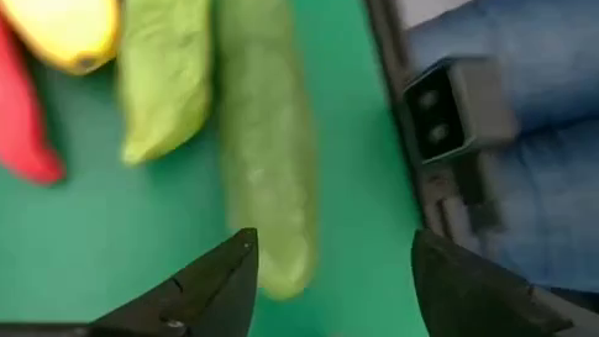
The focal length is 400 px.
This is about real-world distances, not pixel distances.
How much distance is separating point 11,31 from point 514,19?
0.471 meters

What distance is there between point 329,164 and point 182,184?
3.11 inches

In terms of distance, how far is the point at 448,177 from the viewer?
227mm

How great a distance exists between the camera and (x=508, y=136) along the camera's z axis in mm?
188

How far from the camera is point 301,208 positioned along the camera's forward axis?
169 millimetres

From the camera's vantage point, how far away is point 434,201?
0.228 meters

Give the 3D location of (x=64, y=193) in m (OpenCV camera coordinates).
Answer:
(-0.109, 0.011, 0.181)

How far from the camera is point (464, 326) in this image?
0.070 meters

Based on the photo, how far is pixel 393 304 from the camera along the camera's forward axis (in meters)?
0.212

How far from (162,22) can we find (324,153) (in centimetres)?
10.4

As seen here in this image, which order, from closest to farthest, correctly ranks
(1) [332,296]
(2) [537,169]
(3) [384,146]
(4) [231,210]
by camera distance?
1. (4) [231,210]
2. (1) [332,296]
3. (3) [384,146]
4. (2) [537,169]

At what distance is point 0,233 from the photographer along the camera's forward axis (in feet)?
0.558

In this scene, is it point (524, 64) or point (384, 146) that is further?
point (524, 64)

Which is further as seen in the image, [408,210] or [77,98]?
[408,210]

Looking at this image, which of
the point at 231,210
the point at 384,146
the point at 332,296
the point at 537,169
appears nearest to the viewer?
the point at 231,210

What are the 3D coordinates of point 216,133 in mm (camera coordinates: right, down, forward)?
(-43, -18, 208)

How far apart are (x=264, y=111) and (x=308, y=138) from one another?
0.023 meters

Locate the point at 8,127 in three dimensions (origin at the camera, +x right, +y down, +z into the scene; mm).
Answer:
(-117, -16, 155)

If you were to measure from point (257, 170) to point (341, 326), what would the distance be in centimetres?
9.5

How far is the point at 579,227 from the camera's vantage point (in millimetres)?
410

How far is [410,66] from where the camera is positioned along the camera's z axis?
25.0cm

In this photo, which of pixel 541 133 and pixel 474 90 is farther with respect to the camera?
pixel 541 133

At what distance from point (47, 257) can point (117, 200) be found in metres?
0.038
